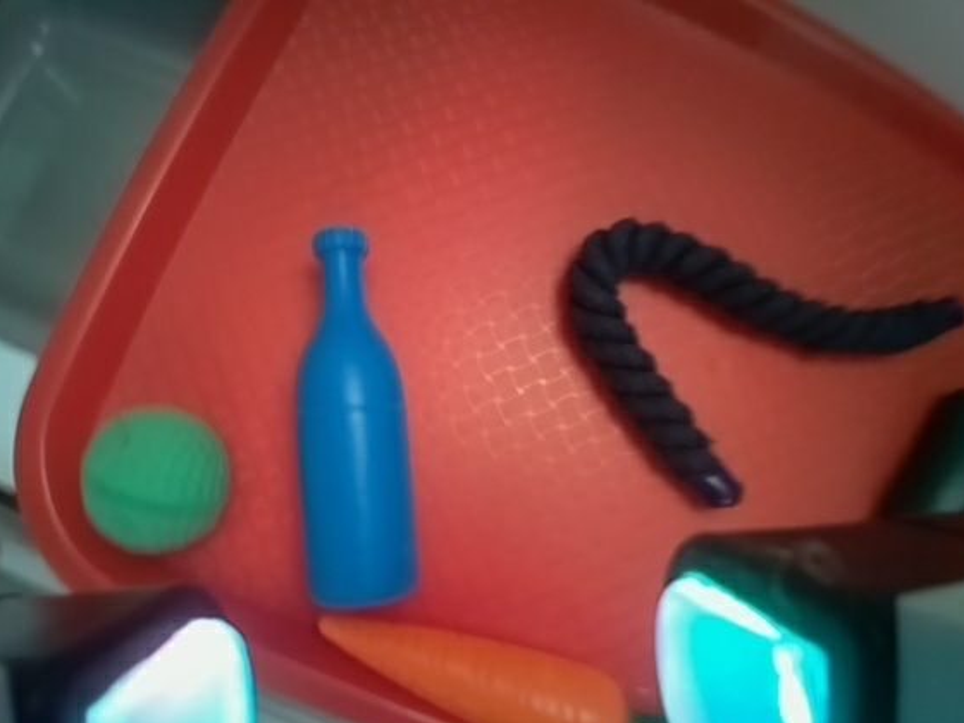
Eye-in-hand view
Leave the rightmost of the two items and take the other. Which one gets taken, the blue bottle seen at 355,455 or the orange carrot?
Answer:
The blue bottle.
If a person described the blue bottle seen at 355,455 as being to the left of the green ball here, did they make an error?
Answer:
Yes.
Using clock directions with 12 straight ahead, is the green ball nearer 9 o'clock or 3 o'clock for someone in front of the camera facing it?
Answer:
3 o'clock.
